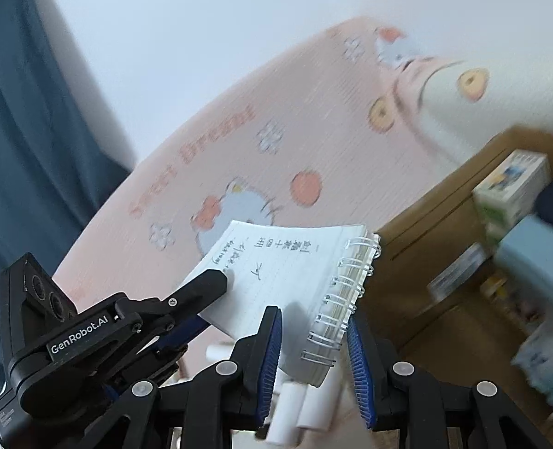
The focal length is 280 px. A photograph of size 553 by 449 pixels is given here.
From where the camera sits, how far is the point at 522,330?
0.22m

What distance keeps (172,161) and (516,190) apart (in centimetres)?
58.5

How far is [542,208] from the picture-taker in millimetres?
183

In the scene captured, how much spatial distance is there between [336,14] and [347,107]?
24.5cm

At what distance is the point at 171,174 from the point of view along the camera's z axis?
566 millimetres

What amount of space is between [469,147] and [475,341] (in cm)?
27.6

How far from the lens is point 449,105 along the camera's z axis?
1.091 ft

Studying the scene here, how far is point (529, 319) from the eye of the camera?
8.40 inches

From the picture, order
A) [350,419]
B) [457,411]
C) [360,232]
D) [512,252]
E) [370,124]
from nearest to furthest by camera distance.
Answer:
[457,411], [360,232], [512,252], [350,419], [370,124]

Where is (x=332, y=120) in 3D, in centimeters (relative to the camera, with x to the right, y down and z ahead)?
(11.1, -21.5, 54.7)

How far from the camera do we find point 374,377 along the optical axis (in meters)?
0.07

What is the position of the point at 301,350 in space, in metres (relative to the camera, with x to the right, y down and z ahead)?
(0.010, 0.057, 0.120)

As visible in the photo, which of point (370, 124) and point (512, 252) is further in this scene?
point (370, 124)

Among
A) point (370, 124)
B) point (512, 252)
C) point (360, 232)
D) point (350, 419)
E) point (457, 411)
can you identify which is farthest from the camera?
point (370, 124)

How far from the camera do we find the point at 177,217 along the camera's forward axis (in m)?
0.59

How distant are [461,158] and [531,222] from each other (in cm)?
21.3

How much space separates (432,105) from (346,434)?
505mm

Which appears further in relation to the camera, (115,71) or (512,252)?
(115,71)

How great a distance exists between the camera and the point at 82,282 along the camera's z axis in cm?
60.5

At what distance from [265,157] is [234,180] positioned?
0.08m

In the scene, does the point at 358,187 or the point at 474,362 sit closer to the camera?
the point at 474,362

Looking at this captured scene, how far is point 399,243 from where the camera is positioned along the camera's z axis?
25.9 centimetres

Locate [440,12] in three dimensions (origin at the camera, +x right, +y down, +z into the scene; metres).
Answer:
(0.277, -0.394, 0.338)
